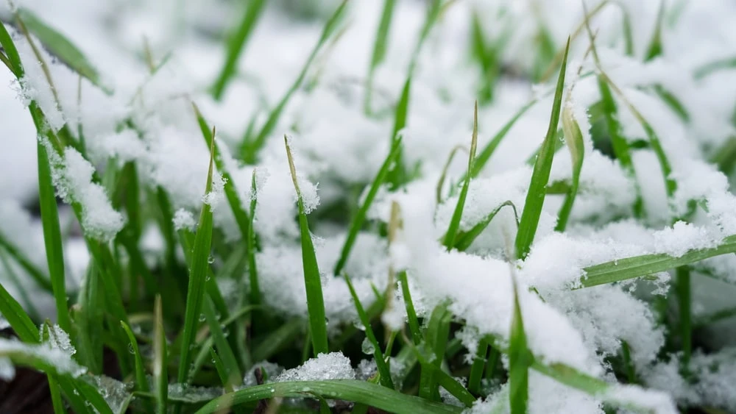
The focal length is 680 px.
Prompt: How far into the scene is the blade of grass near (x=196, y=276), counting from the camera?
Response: 131 millimeters.

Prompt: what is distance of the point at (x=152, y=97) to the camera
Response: 182 millimeters.

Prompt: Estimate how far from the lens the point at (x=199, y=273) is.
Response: 131 millimeters.

